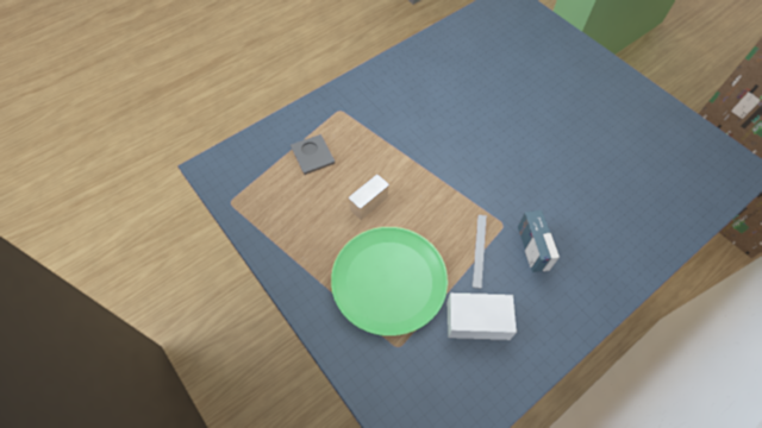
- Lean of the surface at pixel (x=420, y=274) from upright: 90 deg
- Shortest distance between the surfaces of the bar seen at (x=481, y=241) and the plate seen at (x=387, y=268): 0.043 m
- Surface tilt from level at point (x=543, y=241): 1 deg
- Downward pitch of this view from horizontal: 61 deg
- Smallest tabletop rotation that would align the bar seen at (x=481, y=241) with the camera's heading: 9 deg
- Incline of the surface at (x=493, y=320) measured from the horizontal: 0 deg
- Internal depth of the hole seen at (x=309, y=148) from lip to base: 0.006 m
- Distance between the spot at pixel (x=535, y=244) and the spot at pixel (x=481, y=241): 0.089 m
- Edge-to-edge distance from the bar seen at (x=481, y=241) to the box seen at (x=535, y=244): 0.054 m
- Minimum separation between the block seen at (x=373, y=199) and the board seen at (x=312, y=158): 0.090 m
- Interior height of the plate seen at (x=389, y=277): 0.013 m
